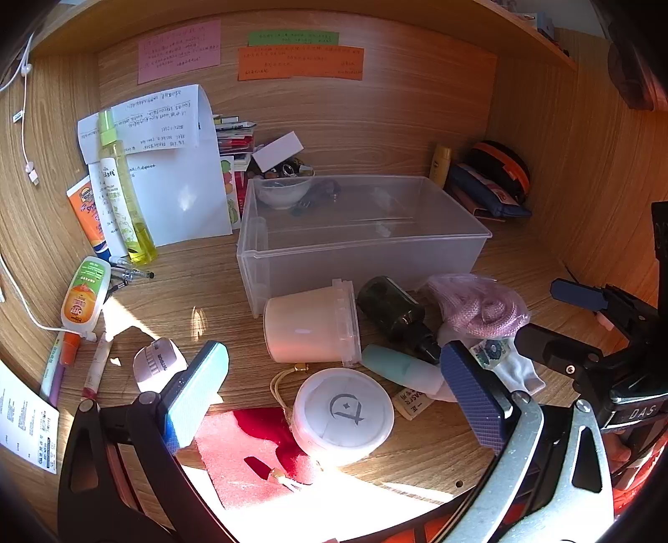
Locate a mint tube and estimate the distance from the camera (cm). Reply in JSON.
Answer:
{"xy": [401, 367], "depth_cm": 18.0}

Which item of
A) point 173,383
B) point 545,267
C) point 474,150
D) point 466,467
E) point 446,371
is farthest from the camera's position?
point 474,150

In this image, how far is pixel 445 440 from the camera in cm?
15.2

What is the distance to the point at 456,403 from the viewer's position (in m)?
0.17

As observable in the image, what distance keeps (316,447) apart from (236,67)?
1.567 ft

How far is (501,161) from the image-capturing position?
15.01 inches

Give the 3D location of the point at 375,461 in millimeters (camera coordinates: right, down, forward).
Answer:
(29, 135, 143)

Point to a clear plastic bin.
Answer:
[267,234]

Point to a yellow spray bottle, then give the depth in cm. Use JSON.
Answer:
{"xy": [121, 192], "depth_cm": 21.7}

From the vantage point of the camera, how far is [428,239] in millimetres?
224

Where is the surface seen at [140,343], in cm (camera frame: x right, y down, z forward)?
(-19.7, 7.5, 19.7)

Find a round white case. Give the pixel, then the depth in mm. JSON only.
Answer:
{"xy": [344, 415], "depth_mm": 138}

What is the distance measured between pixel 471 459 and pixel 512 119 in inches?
22.94

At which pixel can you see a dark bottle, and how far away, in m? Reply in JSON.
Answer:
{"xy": [392, 311], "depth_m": 0.203}

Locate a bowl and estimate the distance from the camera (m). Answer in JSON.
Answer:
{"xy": [282, 192], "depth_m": 0.323}

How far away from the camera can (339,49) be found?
308 mm

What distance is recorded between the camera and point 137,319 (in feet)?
0.72

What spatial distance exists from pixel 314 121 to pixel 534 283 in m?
0.44

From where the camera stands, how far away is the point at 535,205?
1.245 feet

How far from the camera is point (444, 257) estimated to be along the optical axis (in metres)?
0.25

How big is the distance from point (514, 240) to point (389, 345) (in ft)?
1.11

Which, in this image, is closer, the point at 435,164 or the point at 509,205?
the point at 509,205

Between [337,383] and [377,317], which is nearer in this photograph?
[337,383]
